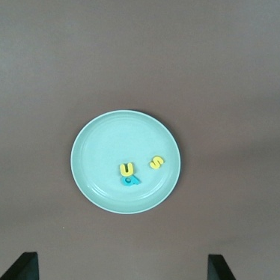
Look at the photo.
how wide would u say the green plate seen at (91, 177) is
Answer in cm. Around 19.8 cm.
